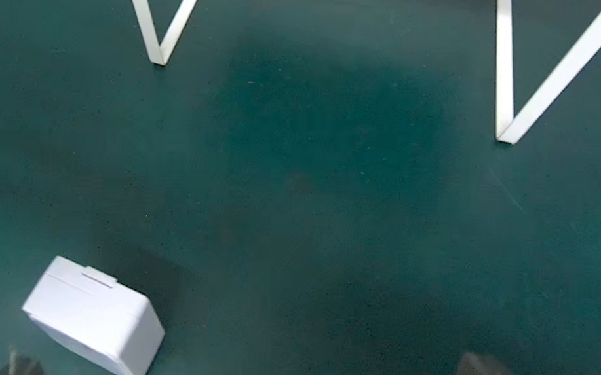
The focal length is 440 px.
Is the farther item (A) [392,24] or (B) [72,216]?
(A) [392,24]

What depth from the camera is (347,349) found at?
11.43 inches

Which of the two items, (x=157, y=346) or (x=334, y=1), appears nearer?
(x=157, y=346)

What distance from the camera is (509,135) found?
35.9cm

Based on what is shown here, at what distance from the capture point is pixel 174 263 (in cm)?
30.2

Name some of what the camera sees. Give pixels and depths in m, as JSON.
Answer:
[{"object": "white square clock", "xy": [97, 319], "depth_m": 0.225}]

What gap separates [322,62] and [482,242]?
0.599 feet

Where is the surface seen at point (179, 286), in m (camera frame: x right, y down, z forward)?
(-0.082, 0.062, 0.296)

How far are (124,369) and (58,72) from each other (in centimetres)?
25.5

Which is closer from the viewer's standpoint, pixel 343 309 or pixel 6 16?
pixel 343 309

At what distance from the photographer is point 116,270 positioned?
29.6cm

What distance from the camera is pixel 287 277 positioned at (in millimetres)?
306

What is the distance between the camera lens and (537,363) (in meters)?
0.298

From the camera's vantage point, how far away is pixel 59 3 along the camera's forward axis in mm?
400

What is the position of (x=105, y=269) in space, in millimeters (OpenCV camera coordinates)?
(-135, 52, 296)

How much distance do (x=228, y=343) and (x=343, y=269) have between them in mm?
89

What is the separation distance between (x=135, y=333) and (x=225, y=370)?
0.226ft

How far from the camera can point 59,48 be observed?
1.233 ft
